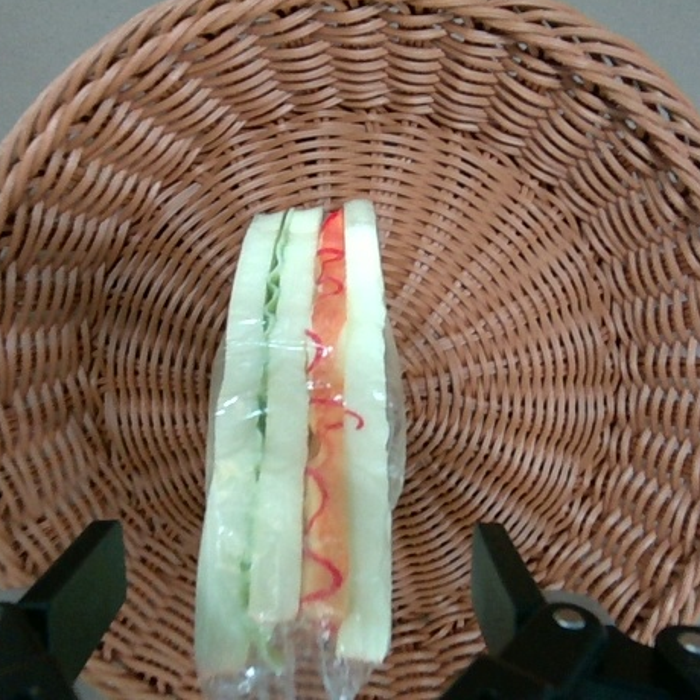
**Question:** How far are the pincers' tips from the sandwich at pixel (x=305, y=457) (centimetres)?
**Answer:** 2.2 centimetres

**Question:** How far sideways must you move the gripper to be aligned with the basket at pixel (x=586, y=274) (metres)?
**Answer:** Right: 0.109 metres

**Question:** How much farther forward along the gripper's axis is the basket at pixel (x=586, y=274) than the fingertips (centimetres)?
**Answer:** 8.3 centimetres

